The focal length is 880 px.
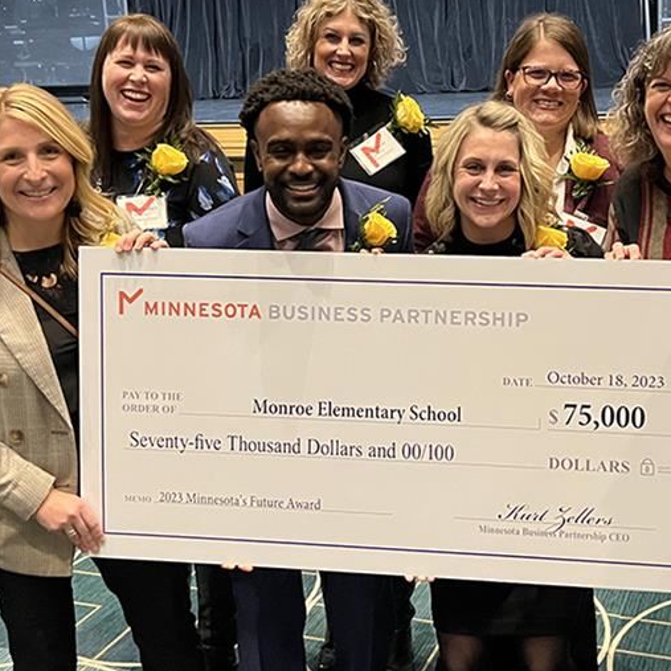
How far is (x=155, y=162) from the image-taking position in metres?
2.34

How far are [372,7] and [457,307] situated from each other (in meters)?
1.46

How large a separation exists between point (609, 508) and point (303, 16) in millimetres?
1801

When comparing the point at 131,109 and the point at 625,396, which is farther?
the point at 131,109

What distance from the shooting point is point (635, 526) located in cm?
161

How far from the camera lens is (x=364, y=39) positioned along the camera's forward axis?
2660 millimetres

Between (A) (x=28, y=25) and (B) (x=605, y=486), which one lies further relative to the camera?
(A) (x=28, y=25)

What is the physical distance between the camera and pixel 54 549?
1940mm

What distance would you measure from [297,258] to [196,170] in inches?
37.0

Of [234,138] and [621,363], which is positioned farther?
[234,138]

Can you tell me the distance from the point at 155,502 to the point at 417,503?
53 cm

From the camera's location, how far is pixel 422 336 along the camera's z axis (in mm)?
1653

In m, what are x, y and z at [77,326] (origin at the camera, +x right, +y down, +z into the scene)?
(-0.52, -0.02, 1.86)

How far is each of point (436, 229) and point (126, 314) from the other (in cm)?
68

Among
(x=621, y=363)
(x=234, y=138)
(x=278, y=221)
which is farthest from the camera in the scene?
(x=234, y=138)

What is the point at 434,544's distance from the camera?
5.65 ft

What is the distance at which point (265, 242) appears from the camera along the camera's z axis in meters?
1.86

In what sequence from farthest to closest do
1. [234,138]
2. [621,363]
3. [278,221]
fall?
[234,138], [278,221], [621,363]

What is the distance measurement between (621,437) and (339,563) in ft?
1.98

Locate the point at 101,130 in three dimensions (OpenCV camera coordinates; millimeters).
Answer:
(-665, -588, 2531)

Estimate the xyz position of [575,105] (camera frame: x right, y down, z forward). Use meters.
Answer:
(0.67, -0.65, 2.36)

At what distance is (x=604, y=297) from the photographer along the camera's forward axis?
5.06ft

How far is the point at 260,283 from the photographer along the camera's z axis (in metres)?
1.71
